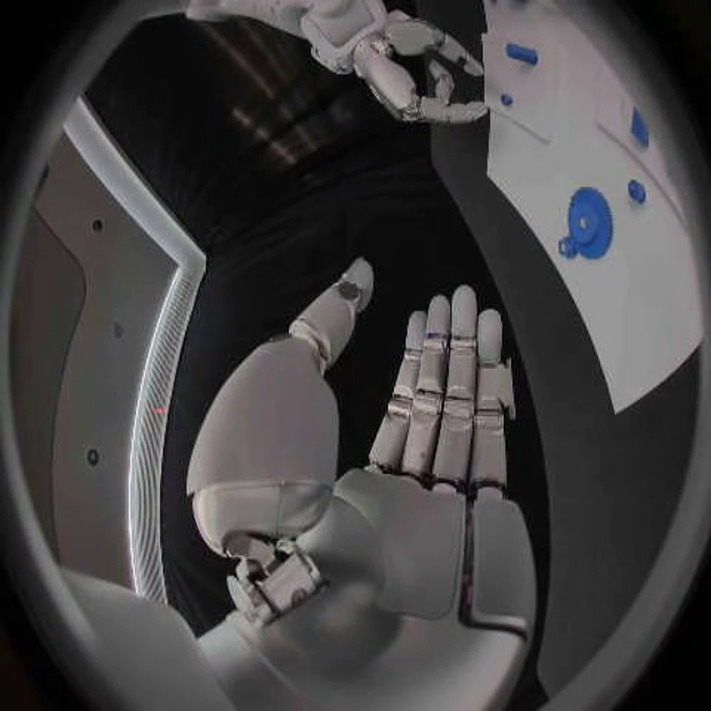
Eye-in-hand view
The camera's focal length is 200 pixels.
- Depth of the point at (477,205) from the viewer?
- 36.7 cm.
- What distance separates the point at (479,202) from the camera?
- 35.5 cm.
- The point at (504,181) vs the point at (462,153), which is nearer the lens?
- The point at (504,181).
